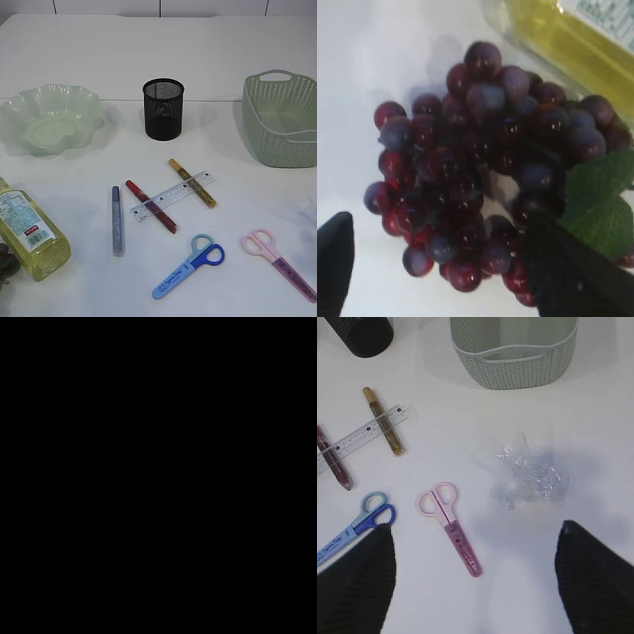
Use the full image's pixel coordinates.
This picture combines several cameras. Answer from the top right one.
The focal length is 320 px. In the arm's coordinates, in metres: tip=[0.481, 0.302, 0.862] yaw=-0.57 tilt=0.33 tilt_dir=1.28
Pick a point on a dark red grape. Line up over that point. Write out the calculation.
Dark red grape: at (472, 184)
Spot straight below the gripper: (447, 202)
Offset right in the image ≈ 0.013 m
Offset up in the image ≈ 0.011 m
Image right, in the arm's axes = (cos(yaw), sin(yaw)) = (cos(-0.57), sin(-0.57)) = (0.842, -0.540)
Image up, in the arm's axes = (-sin(yaw), cos(yaw)) = (0.540, 0.842)
Move = offset right * image right + offset up * image up = 0.013 * (0.842, -0.540) + 0.011 * (0.540, 0.842) = (0.017, 0.002) m
Goal = tip + move = (0.481, 0.302) + (0.017, 0.002) = (0.498, 0.304) m
Length of the move = sqrt(0.017^2 + 0.002^2) = 0.017 m
Lined up before the move (within 0.02 m)? 0.017 < 0.02, so yes
